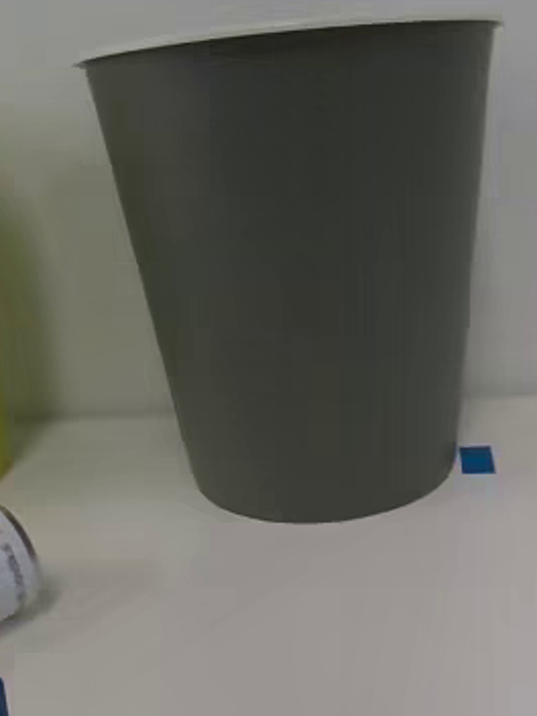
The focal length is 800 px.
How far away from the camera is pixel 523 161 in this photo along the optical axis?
0.509m

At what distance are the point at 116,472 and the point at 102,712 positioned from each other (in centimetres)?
22.2

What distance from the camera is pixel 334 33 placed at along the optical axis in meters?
0.319

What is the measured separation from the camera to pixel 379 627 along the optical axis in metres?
0.317

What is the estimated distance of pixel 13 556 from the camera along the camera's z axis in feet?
1.092

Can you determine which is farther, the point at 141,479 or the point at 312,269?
the point at 141,479

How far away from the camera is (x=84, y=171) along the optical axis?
0.541 metres

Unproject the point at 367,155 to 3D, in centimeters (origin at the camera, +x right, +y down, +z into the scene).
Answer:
(4.1, -8.3, 34.2)

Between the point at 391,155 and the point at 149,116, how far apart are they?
0.337ft

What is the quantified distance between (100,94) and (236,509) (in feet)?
0.696

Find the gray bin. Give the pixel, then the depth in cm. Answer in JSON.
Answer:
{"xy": [304, 275], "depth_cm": 35.8}

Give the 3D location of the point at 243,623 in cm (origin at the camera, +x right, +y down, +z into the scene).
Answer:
(-1.1, 11.3, 33.0)

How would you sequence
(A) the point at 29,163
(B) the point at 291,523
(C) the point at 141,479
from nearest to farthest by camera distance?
(B) the point at 291,523 → (C) the point at 141,479 → (A) the point at 29,163

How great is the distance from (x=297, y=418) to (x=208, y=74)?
15.5 cm

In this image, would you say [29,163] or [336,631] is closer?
[336,631]

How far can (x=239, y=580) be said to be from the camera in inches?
14.26

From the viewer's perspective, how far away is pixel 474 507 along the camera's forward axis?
0.406m

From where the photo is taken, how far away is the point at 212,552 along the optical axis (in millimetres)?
389
